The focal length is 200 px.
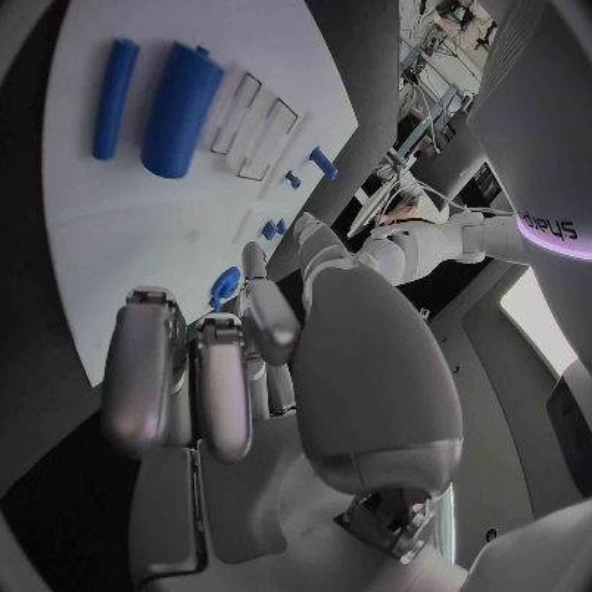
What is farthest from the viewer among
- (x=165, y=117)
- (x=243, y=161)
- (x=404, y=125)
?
(x=404, y=125)

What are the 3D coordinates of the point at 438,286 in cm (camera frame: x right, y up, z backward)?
(211.5, 11.8, -250.9)

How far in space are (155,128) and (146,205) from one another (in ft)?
0.207

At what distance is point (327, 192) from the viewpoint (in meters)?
0.454

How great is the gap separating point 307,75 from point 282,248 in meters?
0.350

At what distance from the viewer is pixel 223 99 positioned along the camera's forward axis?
109 mm

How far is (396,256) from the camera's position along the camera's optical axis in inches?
13.71

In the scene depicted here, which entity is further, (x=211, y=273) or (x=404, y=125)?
(x=404, y=125)

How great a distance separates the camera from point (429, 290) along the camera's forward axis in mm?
2586

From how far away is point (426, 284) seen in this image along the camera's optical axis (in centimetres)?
257.3

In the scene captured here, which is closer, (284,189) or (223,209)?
(223,209)

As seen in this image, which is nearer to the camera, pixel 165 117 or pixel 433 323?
pixel 165 117

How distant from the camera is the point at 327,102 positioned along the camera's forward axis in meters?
0.196

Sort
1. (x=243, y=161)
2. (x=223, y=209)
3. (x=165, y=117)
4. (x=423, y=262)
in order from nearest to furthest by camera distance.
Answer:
(x=165, y=117) → (x=243, y=161) → (x=223, y=209) → (x=423, y=262)

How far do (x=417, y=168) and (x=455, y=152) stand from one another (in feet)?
0.986

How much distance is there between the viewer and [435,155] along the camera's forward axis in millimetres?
1047

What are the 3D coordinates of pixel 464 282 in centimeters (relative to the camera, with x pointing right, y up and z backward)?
(249.9, 17.2, -231.2)

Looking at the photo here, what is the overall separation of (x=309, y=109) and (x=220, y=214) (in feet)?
0.459

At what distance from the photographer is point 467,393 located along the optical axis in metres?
1.407

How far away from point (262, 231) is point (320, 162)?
0.124 m

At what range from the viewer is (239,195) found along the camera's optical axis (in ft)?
0.692

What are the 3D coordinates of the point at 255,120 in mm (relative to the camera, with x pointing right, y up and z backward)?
(-32, 112, -132)

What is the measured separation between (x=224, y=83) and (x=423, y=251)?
1.390 feet
